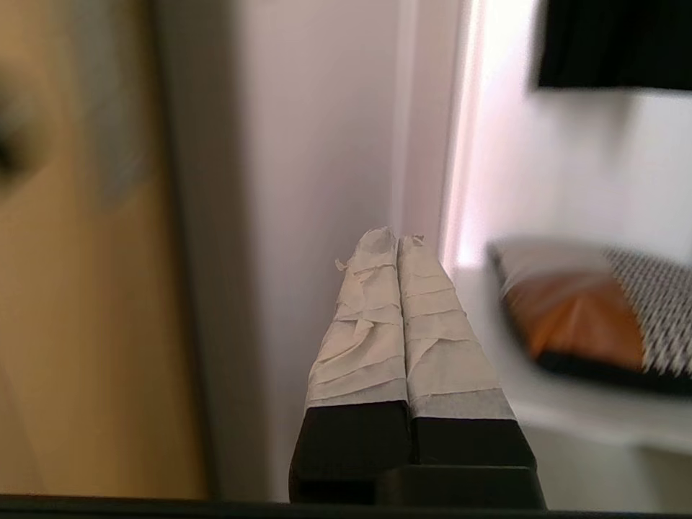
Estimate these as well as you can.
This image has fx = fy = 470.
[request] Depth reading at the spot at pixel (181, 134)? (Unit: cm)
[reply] Approximately 44.3 cm
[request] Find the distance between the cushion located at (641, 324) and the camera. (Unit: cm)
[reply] Approximately 64.3 cm
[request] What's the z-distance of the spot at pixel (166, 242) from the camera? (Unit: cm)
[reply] Approximately 45.8 cm
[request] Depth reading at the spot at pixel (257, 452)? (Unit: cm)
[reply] Approximately 58.4 cm
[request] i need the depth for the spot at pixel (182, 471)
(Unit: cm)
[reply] Approximately 55.2 cm
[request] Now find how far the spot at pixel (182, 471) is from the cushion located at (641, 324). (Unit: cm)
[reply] Approximately 62.7 cm
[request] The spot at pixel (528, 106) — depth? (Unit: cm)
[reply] Approximately 88.1 cm
